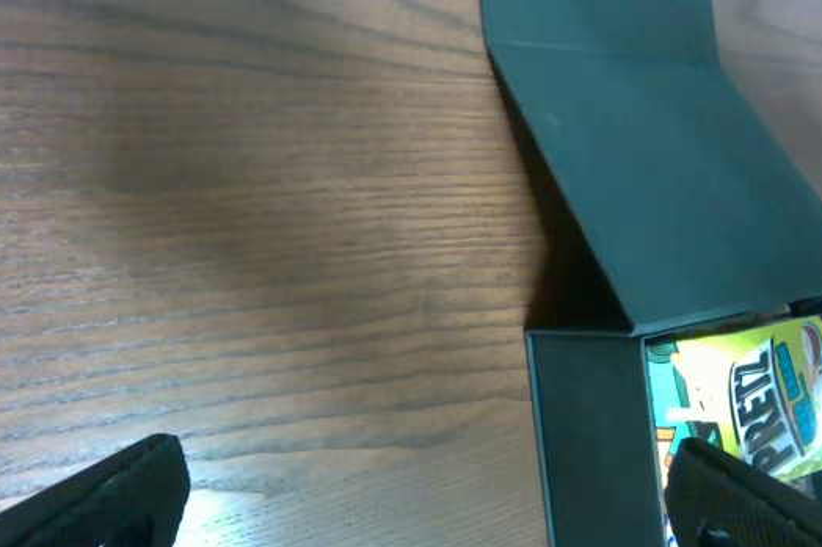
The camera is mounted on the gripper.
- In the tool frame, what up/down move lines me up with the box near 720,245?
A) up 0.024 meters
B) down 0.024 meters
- B
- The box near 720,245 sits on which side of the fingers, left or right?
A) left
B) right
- B
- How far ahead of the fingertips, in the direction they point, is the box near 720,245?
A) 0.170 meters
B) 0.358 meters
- A
